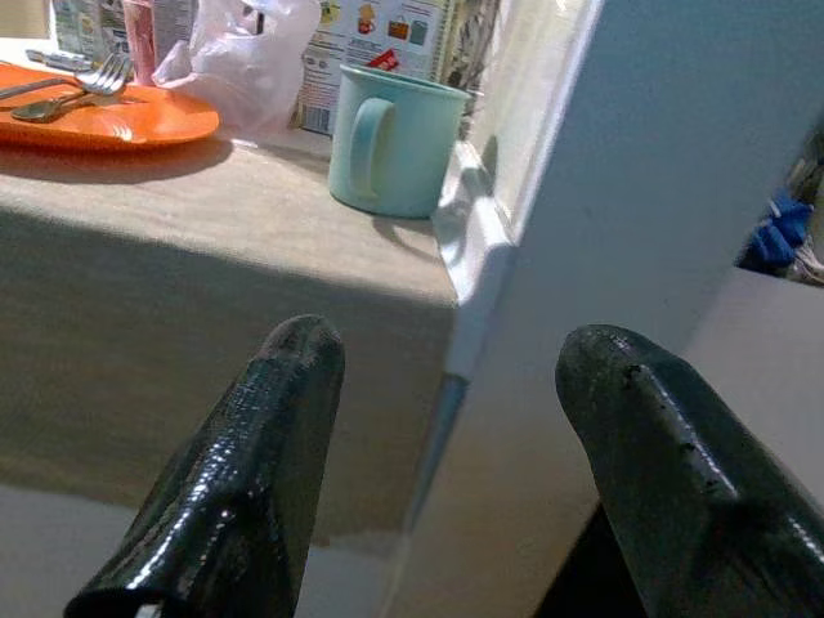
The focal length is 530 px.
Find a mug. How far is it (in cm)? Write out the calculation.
Position in the image: (385, 140)
Opposite edges: (332, 132), (449, 158)
Size in pixels = √((449 - 332)² + (158 - 132)²) = 120 px
Actual size ≈ 7.4 cm
Distance = focal length × actual size / size in pixels = 530 × 7.4 / 120 = 32.7 cm
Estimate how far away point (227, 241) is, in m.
0.243
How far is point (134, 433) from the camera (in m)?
0.279
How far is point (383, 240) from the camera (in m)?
0.291
